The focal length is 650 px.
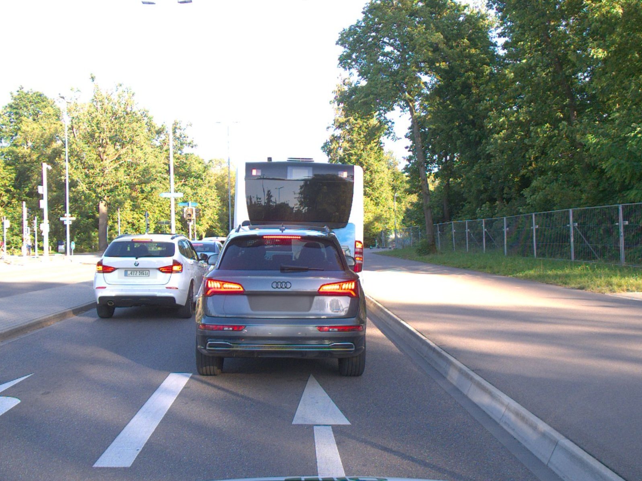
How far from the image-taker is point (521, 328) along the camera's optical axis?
31.3ft

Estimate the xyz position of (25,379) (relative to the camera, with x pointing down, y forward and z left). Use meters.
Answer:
(1.44, 6.98, 3.22)

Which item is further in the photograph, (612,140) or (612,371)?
(612,140)

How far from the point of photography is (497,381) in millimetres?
6247

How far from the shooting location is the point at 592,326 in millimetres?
9422

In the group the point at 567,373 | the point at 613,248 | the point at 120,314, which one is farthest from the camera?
the point at 613,248

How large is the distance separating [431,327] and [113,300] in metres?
5.59

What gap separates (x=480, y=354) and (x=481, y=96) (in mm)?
34135

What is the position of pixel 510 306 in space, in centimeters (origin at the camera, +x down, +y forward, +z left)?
(117, 1216, -352)

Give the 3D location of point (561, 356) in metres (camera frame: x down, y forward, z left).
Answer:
(1.23, 7.28, -2.67)

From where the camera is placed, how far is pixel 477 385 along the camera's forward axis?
639cm

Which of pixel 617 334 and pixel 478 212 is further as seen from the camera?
pixel 478 212

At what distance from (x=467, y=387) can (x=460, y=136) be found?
3502cm

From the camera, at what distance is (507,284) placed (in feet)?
55.7

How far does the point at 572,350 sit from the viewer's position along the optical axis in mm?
7653

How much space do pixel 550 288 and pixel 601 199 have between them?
10.6 metres

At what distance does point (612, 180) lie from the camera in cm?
2419

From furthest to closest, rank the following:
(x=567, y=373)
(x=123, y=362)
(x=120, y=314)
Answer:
(x=120, y=314) → (x=123, y=362) → (x=567, y=373)

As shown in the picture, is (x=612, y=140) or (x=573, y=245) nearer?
(x=612, y=140)

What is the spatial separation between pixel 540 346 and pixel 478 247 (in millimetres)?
28380

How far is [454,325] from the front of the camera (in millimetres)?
9883

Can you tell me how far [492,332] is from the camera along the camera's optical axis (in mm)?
9210

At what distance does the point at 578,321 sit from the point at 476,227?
3076 cm
